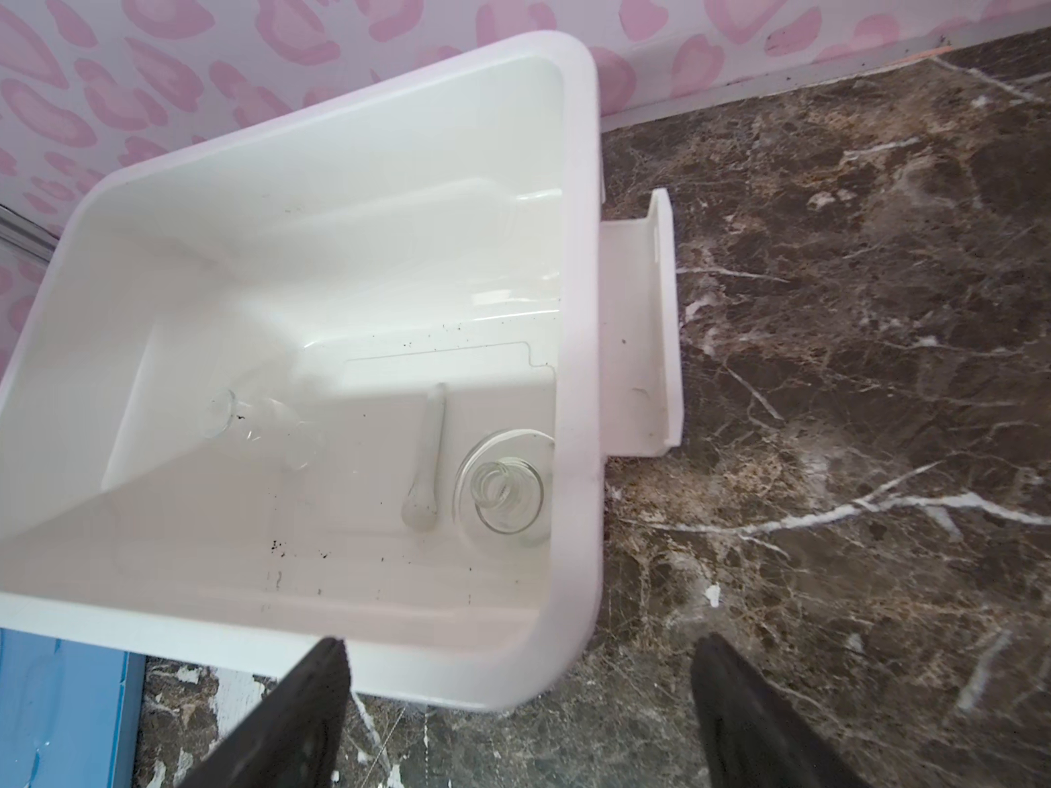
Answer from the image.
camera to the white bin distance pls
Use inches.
11.7 inches.
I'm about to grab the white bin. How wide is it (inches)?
9.1 inches.
